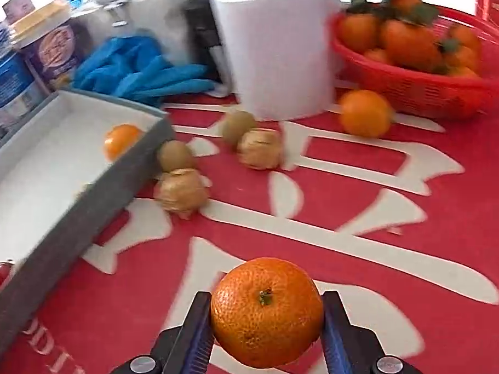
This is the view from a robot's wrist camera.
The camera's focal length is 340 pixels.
(1) In this image, is the tangerine at [267, 311] narrower than 2 inches? Reply YES or NO.
Solution: YES.
(2) Please compare the paper roll at [275, 47] and the tangerine at [267, 311] and say which is nearer to the camera.
Solution: The tangerine.
(3) I need the actual distance from the tray at [56, 255] to the loose orange at [366, 113], not the on-screen one.
Solution: 8.5 inches.
(4) Give an estimate of the distance between the tangerine at [267, 311] and the paper roll at [275, 47].
Solution: 7.1 inches.
(5) How far away from the viewer does the tray at [56, 255] sit?
Solution: 7.2 inches.
(6) What depth does the camera see the loose orange at [366, 113] at?
Solution: 8.0 inches.
